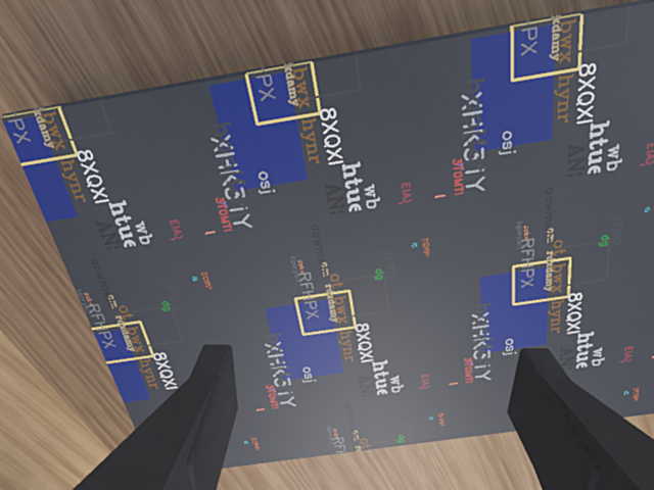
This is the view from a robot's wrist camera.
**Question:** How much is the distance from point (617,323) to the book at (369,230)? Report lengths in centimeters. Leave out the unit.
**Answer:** 9.6

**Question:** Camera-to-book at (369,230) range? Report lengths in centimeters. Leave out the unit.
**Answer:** 14.6

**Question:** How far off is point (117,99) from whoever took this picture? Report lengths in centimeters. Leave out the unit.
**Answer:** 13.0

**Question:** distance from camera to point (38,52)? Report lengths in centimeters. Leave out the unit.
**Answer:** 15.3

